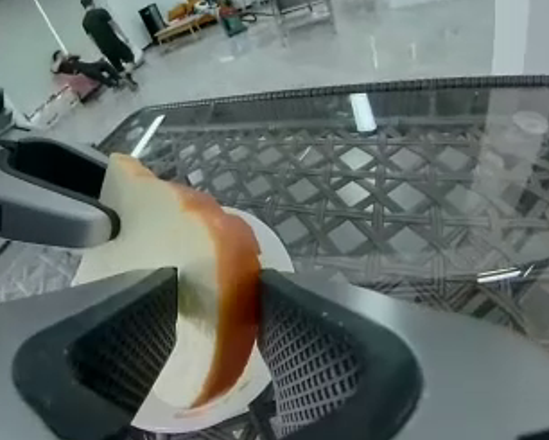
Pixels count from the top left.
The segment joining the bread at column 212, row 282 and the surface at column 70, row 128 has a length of 458.7 centimeters.
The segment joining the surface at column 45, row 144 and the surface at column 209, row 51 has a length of 452.1 centimeters.
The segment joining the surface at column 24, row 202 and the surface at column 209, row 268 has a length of 10.2 centimeters.
